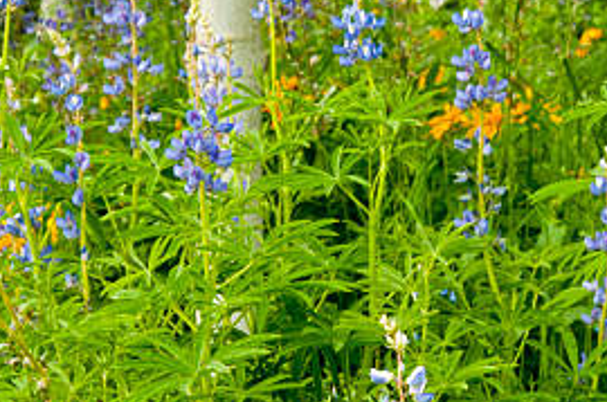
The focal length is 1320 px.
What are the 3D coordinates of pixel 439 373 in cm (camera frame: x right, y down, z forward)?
(20, 25, 188)

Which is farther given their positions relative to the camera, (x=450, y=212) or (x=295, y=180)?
(x=450, y=212)

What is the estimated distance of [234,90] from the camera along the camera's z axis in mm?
2875

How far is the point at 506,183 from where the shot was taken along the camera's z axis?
300 cm

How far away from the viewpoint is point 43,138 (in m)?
2.33

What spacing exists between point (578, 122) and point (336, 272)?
1.22 meters

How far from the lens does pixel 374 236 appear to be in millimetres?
2113

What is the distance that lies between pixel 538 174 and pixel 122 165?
1321mm

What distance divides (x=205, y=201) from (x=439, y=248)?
0.41 metres

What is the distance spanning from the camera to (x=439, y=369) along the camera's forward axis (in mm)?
1887

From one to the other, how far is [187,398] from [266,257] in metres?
0.26

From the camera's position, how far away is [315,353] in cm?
214

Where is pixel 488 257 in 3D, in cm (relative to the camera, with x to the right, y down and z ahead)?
(30, 9, 213)

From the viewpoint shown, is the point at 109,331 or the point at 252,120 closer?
the point at 109,331

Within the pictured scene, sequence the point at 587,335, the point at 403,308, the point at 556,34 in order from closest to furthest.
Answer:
1. the point at 403,308
2. the point at 587,335
3. the point at 556,34

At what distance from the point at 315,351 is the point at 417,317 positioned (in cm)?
30

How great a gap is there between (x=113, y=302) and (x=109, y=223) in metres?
0.63

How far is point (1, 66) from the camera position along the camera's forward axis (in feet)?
8.03

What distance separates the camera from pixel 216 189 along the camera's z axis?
6.85 ft

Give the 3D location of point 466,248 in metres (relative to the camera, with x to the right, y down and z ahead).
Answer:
(0.26, 0.07, 2.07)

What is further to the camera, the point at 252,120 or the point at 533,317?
the point at 252,120

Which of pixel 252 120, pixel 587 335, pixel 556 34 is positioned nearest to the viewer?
pixel 587 335

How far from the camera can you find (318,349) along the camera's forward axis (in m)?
2.20
